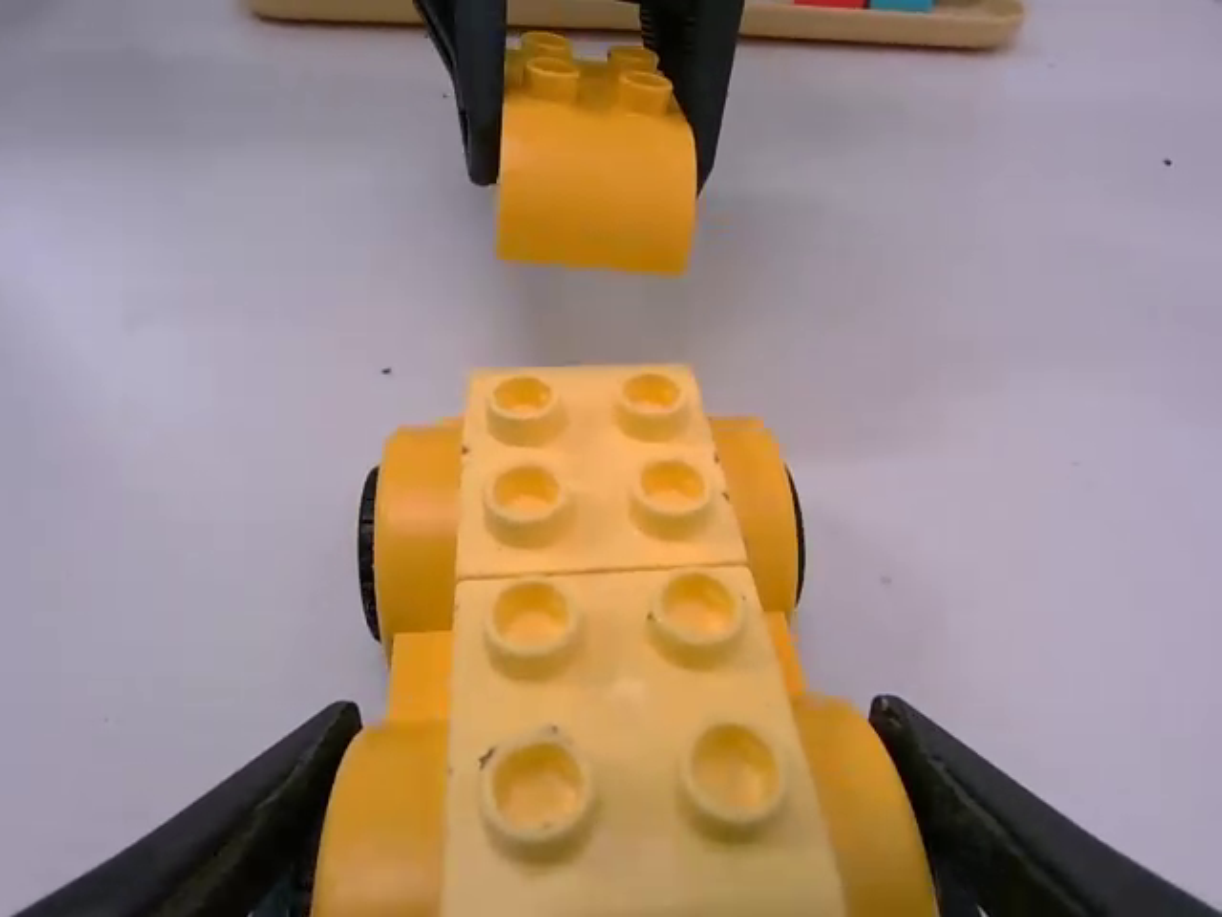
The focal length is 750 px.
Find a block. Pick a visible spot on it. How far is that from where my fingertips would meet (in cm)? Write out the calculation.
Where the fingertips would meet: at (619, 741), depth: about 9.5 cm
Block: at (631, 778), depth: about 6.6 cm
Ahead = object depth - fingertip depth = 6.6 - 9.5 = -2.9 cm
Right of the fingertips: about 0.1 cm
Down from the fingertips: about -0.7 cm
Straight-line distance = sqrt(ahead^2 + right^2 + down^2) = sqrt((-2.9)^2 + 0.1^2 + (-0.7)^2) = 3.0 cm
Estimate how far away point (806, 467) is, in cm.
15.0
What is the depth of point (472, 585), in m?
0.078
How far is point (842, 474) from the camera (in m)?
0.149
